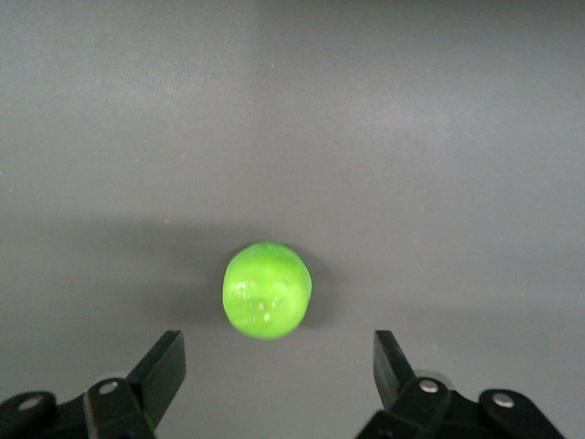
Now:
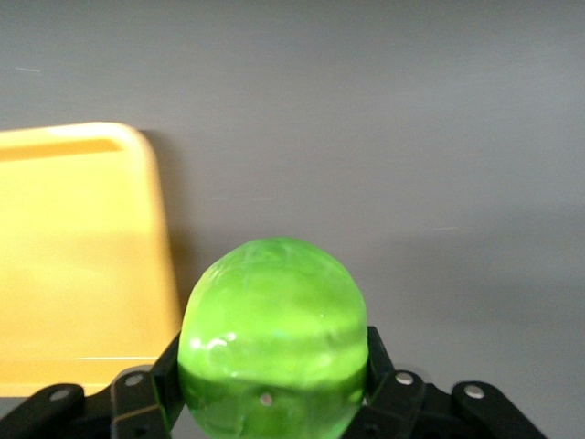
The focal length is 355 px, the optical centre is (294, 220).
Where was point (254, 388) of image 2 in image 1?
moved
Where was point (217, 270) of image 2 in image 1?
moved
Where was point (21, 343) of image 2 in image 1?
out of view
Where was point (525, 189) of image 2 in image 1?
[233, 193]
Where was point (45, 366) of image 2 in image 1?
out of view
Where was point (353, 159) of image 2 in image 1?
[81, 145]
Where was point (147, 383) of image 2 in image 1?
on the gripper
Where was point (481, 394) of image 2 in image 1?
on the gripper
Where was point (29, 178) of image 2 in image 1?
out of view
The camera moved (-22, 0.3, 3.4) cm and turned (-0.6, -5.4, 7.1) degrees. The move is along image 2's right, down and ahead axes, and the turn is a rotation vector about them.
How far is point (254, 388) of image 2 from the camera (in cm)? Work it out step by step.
In image 1: it moved, so can't triangulate
Depth by eye ≈ 10.3 cm
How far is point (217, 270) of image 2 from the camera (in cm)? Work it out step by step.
In image 1: it moved, so can't triangulate
Depth by eye ≈ 12.6 cm
